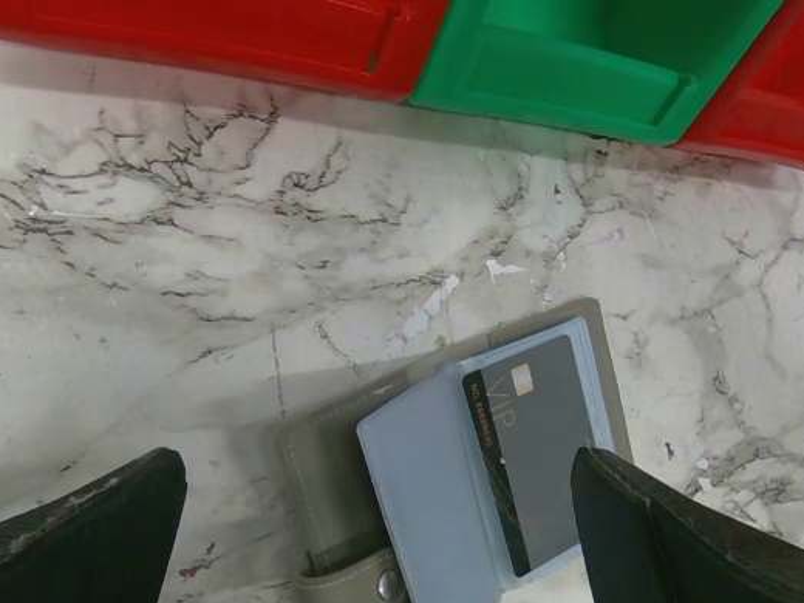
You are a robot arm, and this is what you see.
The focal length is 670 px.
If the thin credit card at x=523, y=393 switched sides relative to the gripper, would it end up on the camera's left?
Yes
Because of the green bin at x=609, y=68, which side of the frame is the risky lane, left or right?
Right
